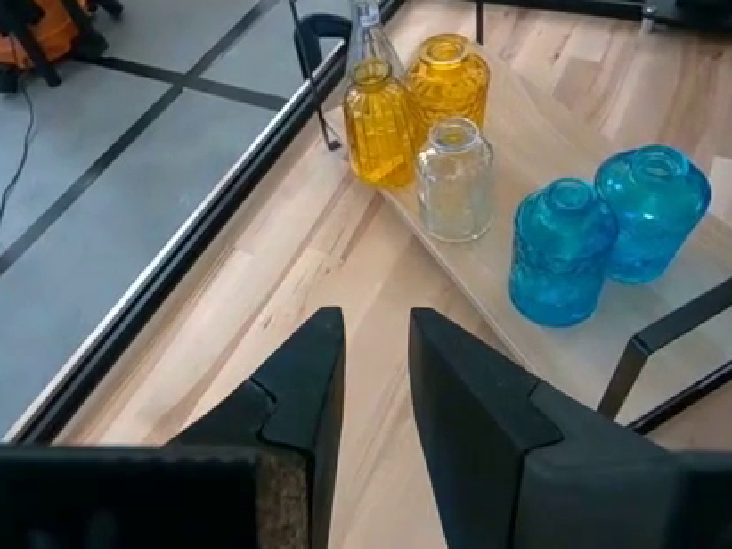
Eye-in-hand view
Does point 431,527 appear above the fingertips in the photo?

Nope.

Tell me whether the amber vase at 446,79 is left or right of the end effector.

Right.

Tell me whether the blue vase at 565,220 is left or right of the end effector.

Right.

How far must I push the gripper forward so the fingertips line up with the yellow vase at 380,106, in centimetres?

About 38.2 cm.

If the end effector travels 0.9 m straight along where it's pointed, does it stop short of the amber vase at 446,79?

Nope.

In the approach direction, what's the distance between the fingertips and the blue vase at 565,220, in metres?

About 0.235 m.

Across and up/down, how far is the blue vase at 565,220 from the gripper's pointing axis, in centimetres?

Right 13.2 cm, then down 5.6 cm.

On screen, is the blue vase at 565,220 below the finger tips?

Nope.

